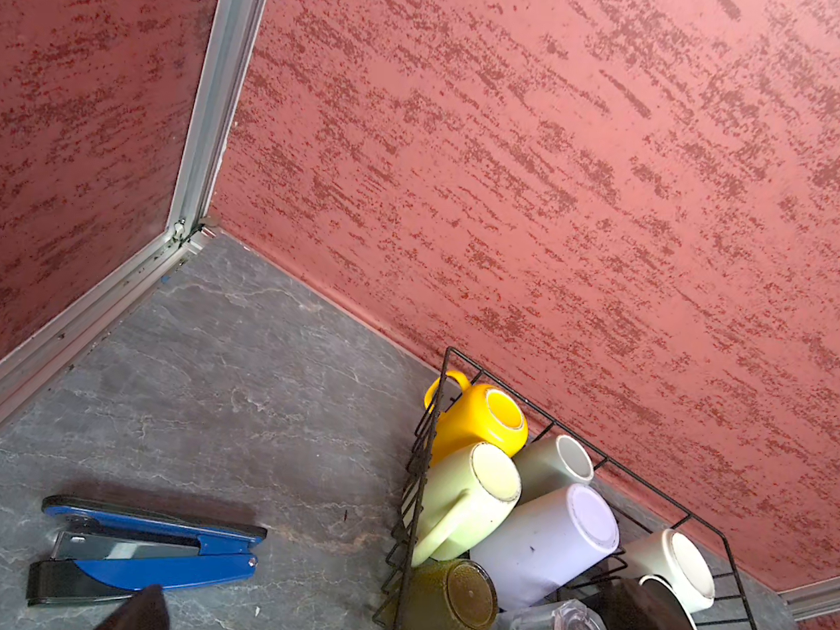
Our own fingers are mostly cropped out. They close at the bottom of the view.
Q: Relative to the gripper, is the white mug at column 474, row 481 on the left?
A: No.
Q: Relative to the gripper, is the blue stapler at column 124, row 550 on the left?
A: Yes.
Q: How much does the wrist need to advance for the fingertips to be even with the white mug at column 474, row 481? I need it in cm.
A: 24.1 cm.
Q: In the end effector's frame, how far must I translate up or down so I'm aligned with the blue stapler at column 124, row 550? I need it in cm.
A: Down: 17.4 cm.
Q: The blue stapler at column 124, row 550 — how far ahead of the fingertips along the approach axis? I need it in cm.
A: 16.9 cm.
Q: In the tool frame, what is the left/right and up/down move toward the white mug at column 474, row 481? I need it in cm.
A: Right: 8.0 cm and down: 18.1 cm.
